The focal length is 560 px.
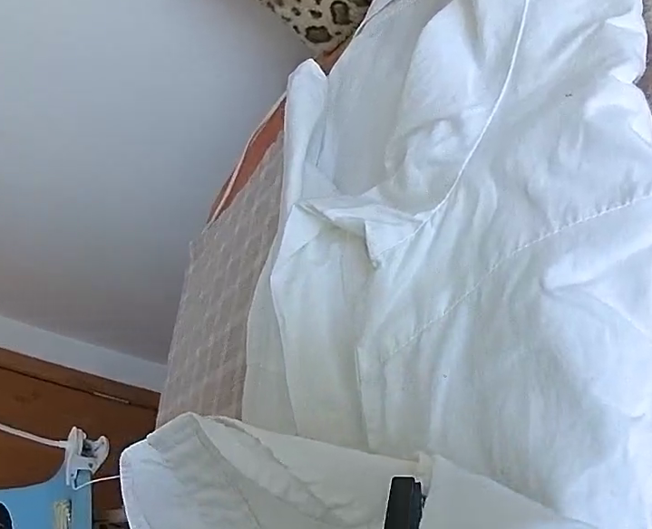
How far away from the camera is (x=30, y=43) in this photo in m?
0.626

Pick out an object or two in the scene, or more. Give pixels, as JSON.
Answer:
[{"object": "white shirt", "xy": [498, 235]}]

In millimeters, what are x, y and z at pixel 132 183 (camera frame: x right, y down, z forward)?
(-330, -145, 905)

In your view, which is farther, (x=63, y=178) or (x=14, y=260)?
(x=14, y=260)

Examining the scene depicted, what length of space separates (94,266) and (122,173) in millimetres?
373

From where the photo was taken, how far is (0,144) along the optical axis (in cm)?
81.0

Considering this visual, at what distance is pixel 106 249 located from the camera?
1.105 m

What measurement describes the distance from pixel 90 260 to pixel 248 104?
2.041 ft

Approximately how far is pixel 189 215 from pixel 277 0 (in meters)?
0.555

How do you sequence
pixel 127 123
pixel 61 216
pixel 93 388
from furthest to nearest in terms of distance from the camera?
pixel 93 388 > pixel 61 216 > pixel 127 123

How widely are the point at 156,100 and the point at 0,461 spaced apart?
1.094m

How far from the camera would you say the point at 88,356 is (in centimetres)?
169.7

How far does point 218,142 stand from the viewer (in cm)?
80.4

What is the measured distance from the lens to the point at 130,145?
81.9cm

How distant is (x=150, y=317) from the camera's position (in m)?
1.415

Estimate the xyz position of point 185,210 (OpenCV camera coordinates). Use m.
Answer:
(-0.250, -0.100, 0.970)

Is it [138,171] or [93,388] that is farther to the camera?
[93,388]

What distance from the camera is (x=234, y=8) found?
1.875 ft
